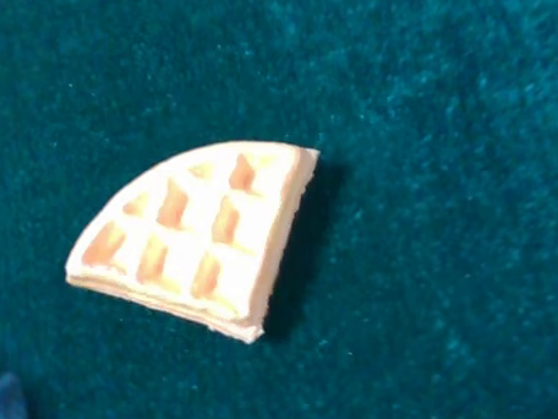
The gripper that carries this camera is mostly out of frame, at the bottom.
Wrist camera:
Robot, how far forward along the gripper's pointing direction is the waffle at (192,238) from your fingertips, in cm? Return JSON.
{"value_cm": 17.7}

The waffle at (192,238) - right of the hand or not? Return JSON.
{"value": false}

